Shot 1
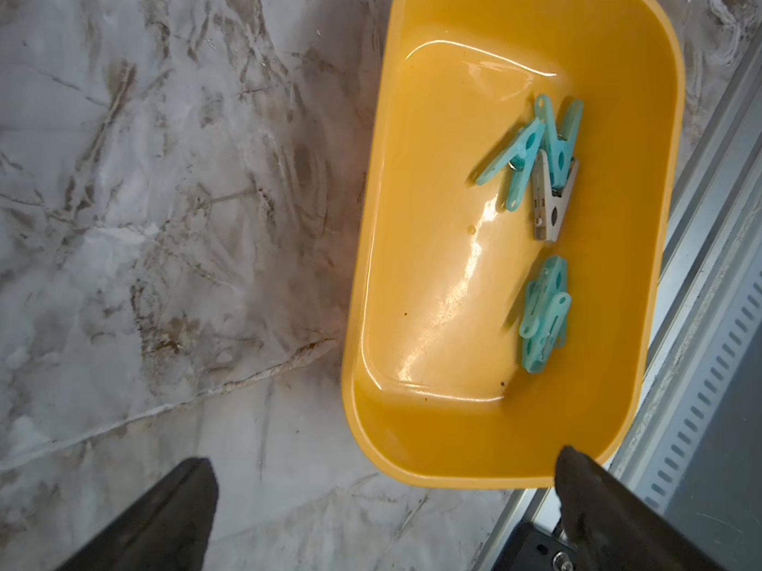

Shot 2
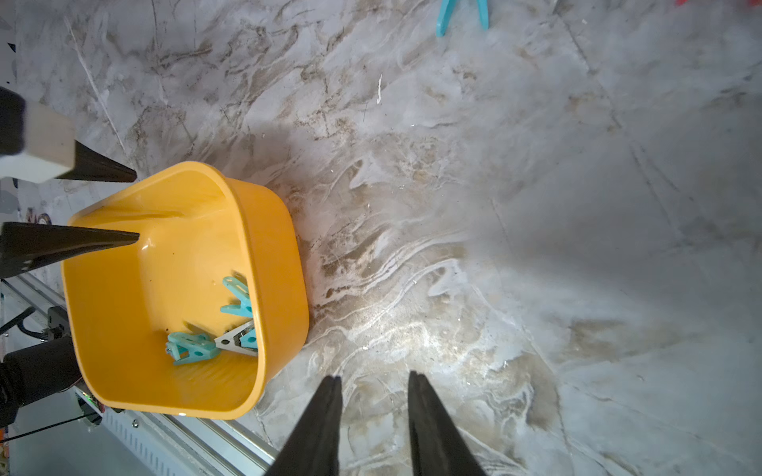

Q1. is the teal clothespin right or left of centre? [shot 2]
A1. left

